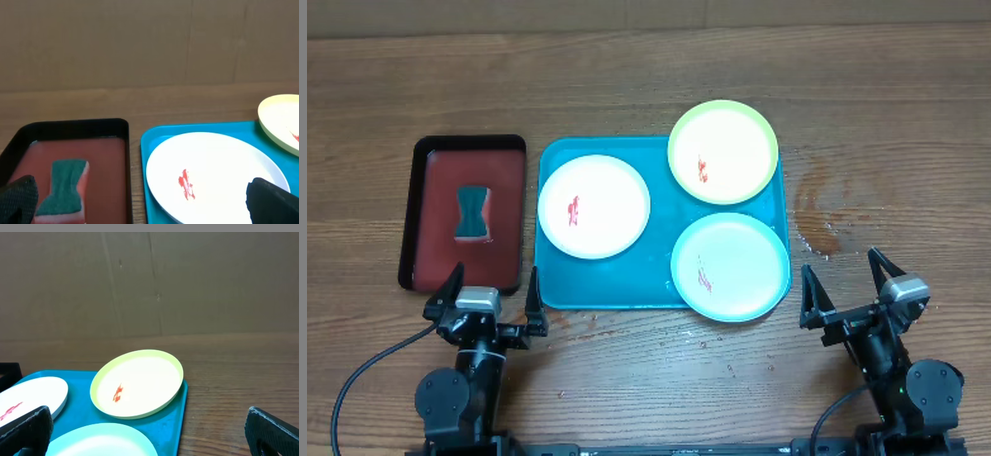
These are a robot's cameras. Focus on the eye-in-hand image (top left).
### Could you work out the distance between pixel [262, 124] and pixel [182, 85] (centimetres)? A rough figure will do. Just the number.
28

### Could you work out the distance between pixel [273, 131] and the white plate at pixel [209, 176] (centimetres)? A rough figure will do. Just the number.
16

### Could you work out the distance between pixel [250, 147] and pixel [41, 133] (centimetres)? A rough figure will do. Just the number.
36

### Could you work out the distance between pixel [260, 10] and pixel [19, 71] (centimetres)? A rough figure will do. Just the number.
66

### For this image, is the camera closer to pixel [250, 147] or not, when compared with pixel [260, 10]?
Yes

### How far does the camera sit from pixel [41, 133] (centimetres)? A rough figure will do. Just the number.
38

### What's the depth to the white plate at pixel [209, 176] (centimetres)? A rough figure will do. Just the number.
32

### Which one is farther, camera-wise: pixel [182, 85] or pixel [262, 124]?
pixel [182, 85]

